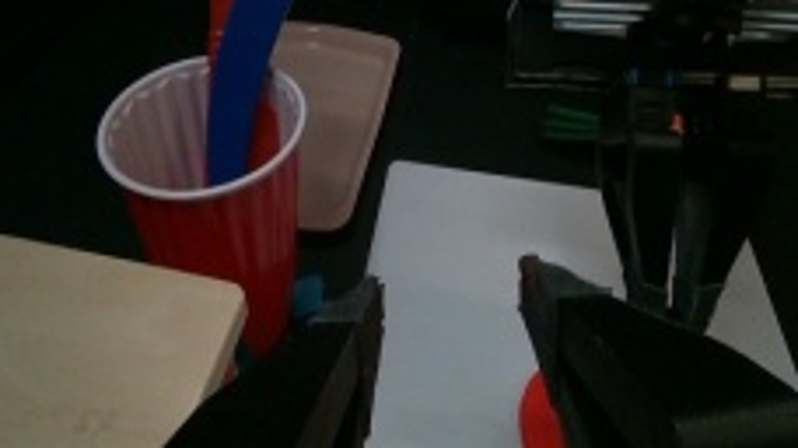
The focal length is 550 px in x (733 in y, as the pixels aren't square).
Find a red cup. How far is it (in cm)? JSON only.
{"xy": [148, 141], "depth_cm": 28.2}
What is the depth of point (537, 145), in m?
0.45
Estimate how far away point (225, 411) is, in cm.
8.3
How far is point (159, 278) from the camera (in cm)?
20.7
